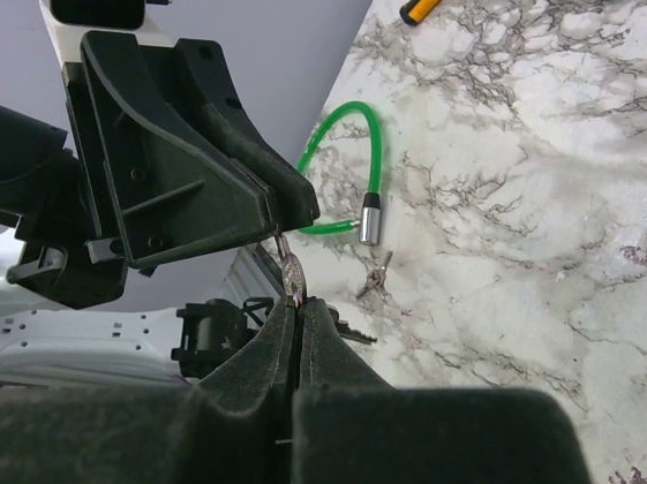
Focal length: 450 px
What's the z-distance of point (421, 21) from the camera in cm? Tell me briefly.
The range from the camera to point (421, 21) is 56.2 centimetres.

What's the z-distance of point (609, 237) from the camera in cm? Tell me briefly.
The range from the camera to point (609, 237) is 30.5 centimetres.

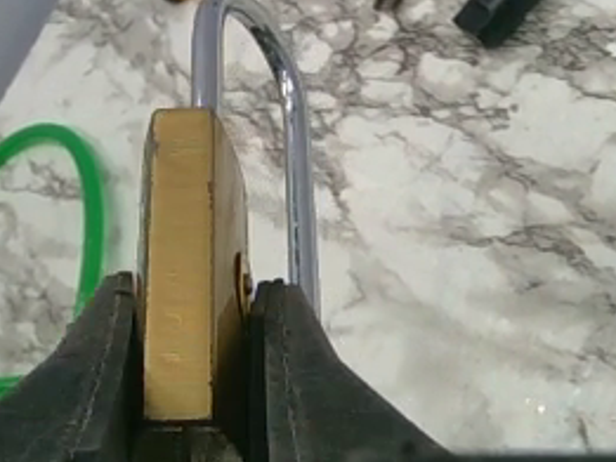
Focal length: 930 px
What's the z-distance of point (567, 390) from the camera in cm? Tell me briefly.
The range from the camera to point (567, 390) is 36.9 centimetres.

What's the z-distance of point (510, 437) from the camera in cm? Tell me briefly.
The range from the camera to point (510, 437) is 37.5 centimetres.

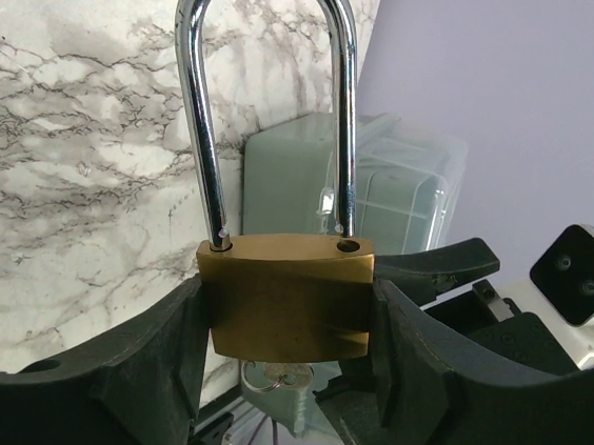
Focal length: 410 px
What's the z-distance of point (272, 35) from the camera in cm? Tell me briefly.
The range from the camera to point (272, 35) is 43.9 centimetres.

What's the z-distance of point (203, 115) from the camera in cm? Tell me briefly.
The range from the camera to point (203, 115) is 11.3 centimetres.

